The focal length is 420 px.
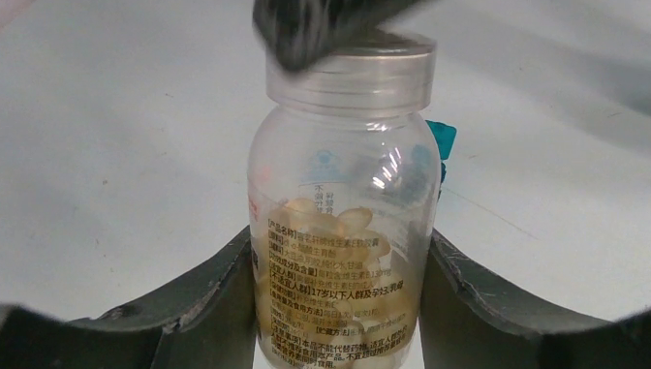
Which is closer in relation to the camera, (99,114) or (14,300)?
(14,300)

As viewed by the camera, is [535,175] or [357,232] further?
[535,175]

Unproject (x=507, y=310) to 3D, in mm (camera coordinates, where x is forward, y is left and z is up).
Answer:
(72, -32, -22)

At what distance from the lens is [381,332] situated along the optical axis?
0.335 feet

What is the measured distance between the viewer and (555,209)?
342mm

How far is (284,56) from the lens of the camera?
0.232ft

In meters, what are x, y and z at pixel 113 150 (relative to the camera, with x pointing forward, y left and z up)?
(0.410, 0.203, 0.033)

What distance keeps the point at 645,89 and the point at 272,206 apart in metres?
0.435

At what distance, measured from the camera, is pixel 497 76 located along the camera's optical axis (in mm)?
398

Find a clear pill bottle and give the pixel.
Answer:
[341,239]

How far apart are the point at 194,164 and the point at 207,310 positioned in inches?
13.16

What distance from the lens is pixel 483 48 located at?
413 millimetres

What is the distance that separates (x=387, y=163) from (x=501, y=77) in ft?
1.187

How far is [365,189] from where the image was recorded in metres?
0.088

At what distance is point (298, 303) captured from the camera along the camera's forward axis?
100 mm

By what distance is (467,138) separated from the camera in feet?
1.234

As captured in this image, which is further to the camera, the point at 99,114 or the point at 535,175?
the point at 99,114

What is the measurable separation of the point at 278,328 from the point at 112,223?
1.065 feet
